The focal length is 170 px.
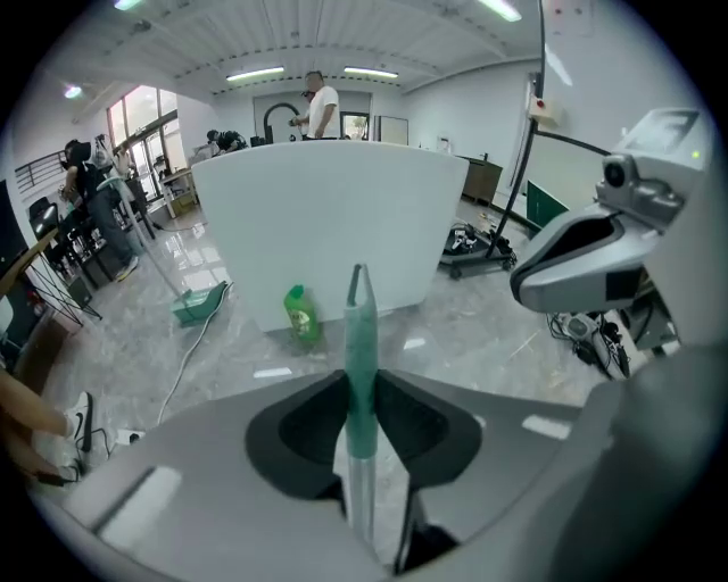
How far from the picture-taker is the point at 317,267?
0.469 meters

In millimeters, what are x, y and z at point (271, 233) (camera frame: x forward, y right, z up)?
(369, -211, 138)

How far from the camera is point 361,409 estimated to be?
93mm

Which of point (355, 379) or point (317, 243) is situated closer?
point (355, 379)

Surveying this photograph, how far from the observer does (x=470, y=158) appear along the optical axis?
2115 millimetres

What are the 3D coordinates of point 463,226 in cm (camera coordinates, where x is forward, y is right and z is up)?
(107.8, 73.6, 46.6)

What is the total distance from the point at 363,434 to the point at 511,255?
1459 millimetres

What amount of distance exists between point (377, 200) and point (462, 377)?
59.2 centimetres

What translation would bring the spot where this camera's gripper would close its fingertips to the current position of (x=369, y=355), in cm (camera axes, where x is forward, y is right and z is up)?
(-1.4, -0.3, 1.7)

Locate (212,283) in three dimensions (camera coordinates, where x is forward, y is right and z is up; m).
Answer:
(0.758, -0.799, 0.044)

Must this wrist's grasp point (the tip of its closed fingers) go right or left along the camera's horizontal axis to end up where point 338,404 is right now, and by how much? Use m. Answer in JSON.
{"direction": "left", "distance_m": 0.020}

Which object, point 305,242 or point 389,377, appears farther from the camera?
point 305,242

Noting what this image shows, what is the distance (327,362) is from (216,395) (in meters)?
0.374

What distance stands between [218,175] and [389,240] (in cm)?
44.6

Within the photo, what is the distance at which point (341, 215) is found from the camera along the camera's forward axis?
0.392m

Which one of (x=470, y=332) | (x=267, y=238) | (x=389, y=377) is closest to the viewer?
(x=389, y=377)

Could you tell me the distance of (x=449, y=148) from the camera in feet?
9.069

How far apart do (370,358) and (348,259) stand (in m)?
0.408

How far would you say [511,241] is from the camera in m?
1.418

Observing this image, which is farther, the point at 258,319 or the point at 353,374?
the point at 258,319

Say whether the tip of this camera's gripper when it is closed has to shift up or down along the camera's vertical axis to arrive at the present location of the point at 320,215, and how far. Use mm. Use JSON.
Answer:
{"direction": "up", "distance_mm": 232}

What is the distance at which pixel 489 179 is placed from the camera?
2.101 m

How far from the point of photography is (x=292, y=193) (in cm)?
32.8

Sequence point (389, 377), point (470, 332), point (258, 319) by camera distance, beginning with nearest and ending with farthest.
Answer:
point (389, 377)
point (258, 319)
point (470, 332)

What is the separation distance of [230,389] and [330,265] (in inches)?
19.54

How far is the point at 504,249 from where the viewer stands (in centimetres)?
100.3

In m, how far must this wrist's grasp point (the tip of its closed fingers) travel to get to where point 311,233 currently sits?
0.373
